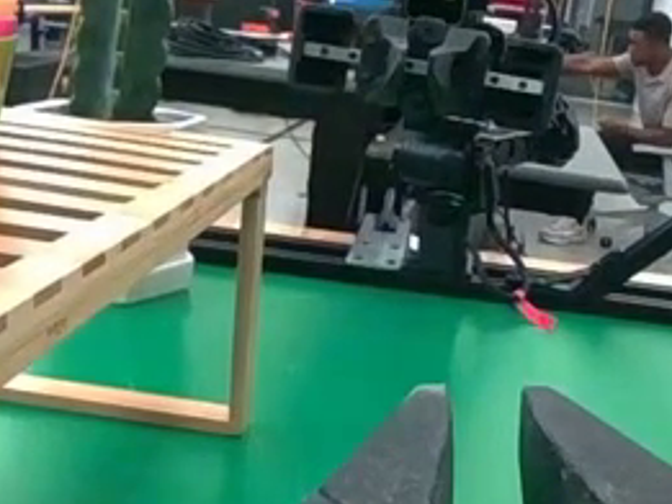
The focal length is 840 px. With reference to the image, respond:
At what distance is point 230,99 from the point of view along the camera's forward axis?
46.85 inches

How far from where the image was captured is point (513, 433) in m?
0.516

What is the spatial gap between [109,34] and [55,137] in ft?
0.885

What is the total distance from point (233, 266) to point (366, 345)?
20.1 cm

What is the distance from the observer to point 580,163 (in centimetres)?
119.3

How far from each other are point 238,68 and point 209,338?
66.4 cm

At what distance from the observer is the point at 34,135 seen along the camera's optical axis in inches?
15.89

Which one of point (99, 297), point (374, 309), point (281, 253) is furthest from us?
point (281, 253)

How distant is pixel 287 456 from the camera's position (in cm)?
46.7

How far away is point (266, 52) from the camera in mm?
1306

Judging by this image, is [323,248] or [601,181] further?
[601,181]

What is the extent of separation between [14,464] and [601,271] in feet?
1.714

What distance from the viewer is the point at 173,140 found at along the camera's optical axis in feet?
1.427

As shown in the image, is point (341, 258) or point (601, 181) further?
point (601, 181)

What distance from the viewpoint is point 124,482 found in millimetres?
431

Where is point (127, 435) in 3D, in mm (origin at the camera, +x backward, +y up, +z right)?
(-476, -103, -116)

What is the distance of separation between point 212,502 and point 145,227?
19.4cm

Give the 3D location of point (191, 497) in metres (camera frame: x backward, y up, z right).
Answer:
(-0.422, -0.124, -0.071)

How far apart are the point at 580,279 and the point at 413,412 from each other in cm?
70.4

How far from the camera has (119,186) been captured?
327mm

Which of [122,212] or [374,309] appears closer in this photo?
[122,212]

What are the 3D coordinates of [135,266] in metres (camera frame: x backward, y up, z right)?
(-0.272, -0.005, -0.063)

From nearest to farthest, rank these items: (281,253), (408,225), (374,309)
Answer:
(374,309)
(281,253)
(408,225)
